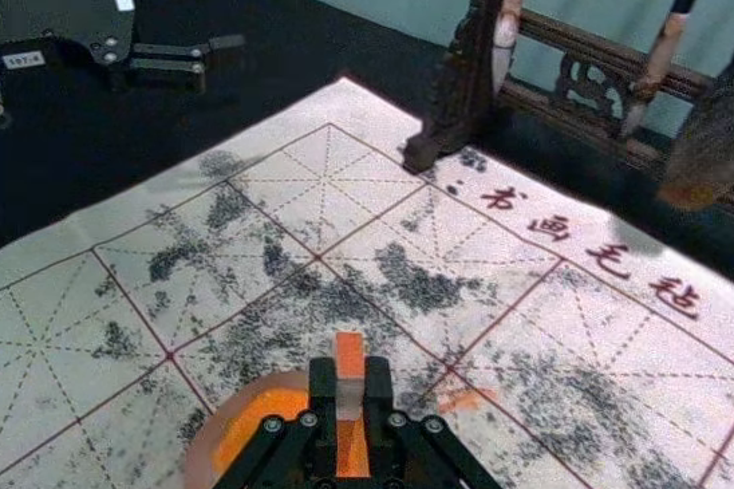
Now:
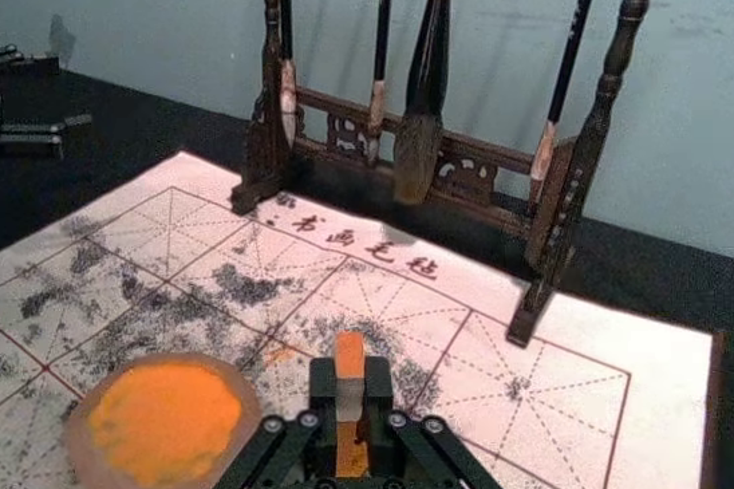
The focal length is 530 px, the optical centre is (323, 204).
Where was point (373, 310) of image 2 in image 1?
[598, 353]
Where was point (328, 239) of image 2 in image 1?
[531, 226]
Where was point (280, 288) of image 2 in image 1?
[464, 292]
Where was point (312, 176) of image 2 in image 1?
[508, 128]
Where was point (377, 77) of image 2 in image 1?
[678, 8]
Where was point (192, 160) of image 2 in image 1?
[356, 89]
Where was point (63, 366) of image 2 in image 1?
[189, 358]
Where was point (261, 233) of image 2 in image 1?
[440, 204]
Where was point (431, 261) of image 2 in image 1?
[689, 288]
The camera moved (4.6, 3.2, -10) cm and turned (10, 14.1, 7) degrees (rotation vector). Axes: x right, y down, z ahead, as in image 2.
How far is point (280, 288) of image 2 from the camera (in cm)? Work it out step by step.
Match in image 1: (464, 292)
Lens distortion: small
Corrected for the turn = (464, 292) rotated by (-10, -14.1, -7) degrees = (349, 376)
Parallax in y = 376 - 288 = 88 px
Pixels from centre = 376 - 204 = 172 px
Depth = (focal length * move down - pixels from centre * move ahead) / parallax = (530 * 3.2 - 172 * (-10)) / 88 = (1696 - (-1720)) / 88 = 3416 / 88 = 38.8 cm
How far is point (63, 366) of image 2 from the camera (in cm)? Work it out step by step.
Match in image 1: (189, 358)
Lens distortion: small
Corrected for the turn = (189, 358) rotated by (-10, -14.1, -7) degrees = (51, 514)
Parallax in y = 514 - 366 = 148 px
Pixels from centre = 514 - 204 = 310 px
Depth = (focal length * move down - pixels from centre * move ahead) / parallax = (530 * 3.2 - 310 * (-10)) / 148 = (1696 - (-3100)) / 148 = 4796 / 148 = 32.4 cm
